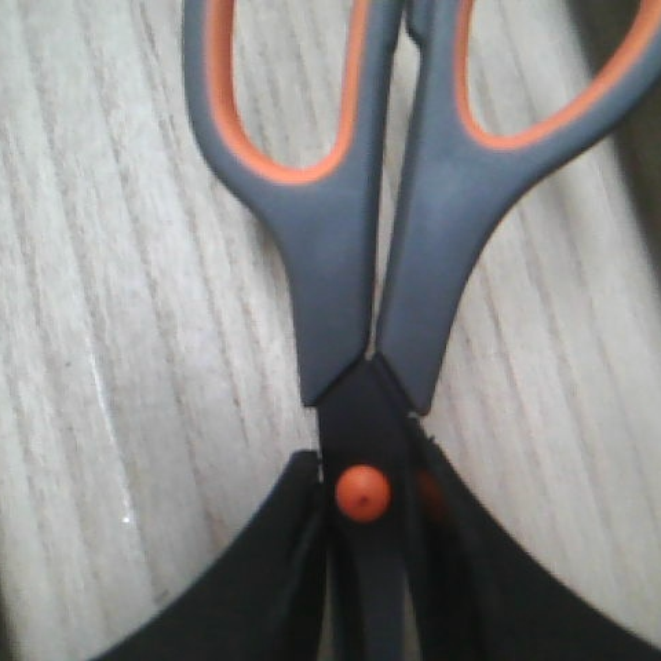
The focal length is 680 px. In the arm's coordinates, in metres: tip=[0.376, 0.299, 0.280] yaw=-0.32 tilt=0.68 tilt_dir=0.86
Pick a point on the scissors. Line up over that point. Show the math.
Scissors: pixel (375, 248)
Going straight down, the gripper lands at: (374, 500)
Error right in the image ≈ -0.004 m
Error up in the image ≈ 0.040 m
Image right, in the arm's axes = (cos(yaw), sin(yaw)) = (cos(-0.32), sin(-0.32)) = (0.949, -0.315)
Image up, in the arm's axes = (-sin(yaw), cos(yaw)) = (0.315, 0.949)
Move = error right × image right + error up × image up = -0.004 × (0.949, -0.315) + 0.040 × (0.315, 0.949) = (0.009, 0.039) m
Goal = tip + move = (0.376, 0.299) + (0.009, 0.039) = (0.385, 0.338) m
Length of the move = √(0.009² + 0.039²) = 0.040 m
Lined up to begin with (within 0.02 m)? 0.040 ≥ 0.02, so no
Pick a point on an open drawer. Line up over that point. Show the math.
Open drawer: pixel (87, 346)
Going straight down, the gripper lands at: (374, 500)
Error right in the image ≈ -0.052 m
Error up in the image ≈ 0.033 m
Image right, in the arm's axes = (cos(yaw), sin(yaw)) = (cos(-0.32), sin(-0.32)) = (0.949, -0.315)
Image up, in the arm's axes = (-sin(yaw), cos(yaw)) = (0.315, 0.949)
Move = error right × image right + error up × image up = -0.052 × (0.949, -0.315) + 0.033 × (0.315, 0.949) = (-0.039, 0.048) m
Goal = tip + move = (0.376, 0.299) + (-0.039, 0.048) = (0.337, 0.347) m
Length of the move = √((-0.039)² + 0.048²) = 0.062 m
Lined up to begin with (within 0.02 m)? 0.062 ≥ 0.02, so no
